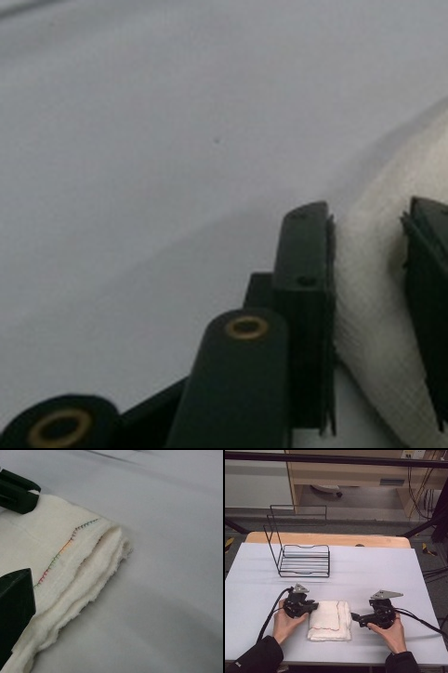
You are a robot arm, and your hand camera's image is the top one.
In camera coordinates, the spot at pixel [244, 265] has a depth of 11 cm.
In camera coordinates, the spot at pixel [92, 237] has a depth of 12 cm.
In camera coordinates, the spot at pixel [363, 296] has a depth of 9 cm.
